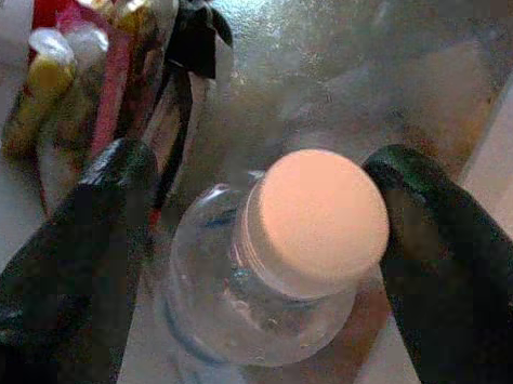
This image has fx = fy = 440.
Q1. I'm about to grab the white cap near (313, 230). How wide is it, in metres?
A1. 0.025

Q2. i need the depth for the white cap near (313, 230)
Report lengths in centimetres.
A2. 8.1

